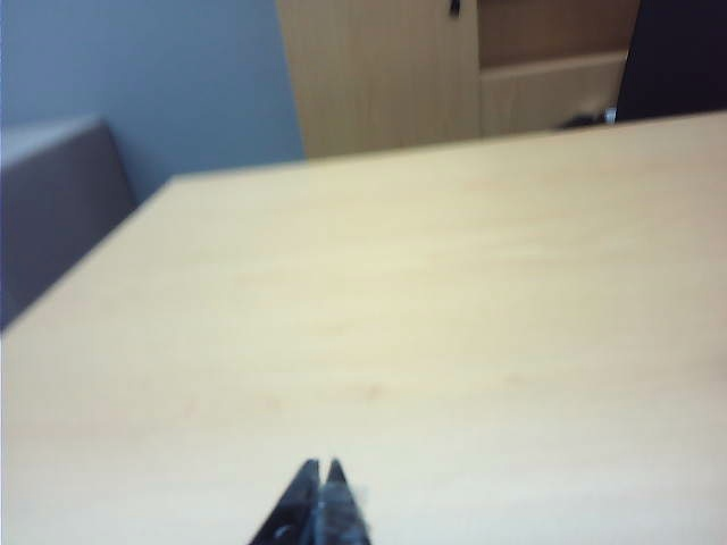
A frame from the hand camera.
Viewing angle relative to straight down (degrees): 63
